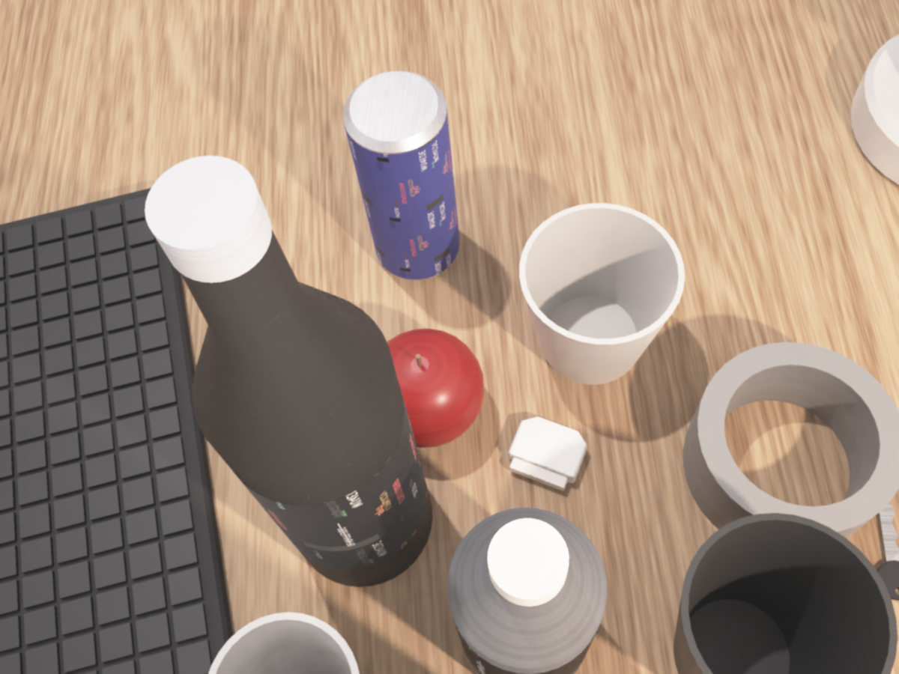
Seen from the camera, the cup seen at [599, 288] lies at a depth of 22.0 in.
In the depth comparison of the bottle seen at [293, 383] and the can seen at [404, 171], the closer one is the bottle.
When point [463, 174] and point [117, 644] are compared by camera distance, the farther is point [463, 174].
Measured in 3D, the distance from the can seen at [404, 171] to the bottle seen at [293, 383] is 7.9 in.
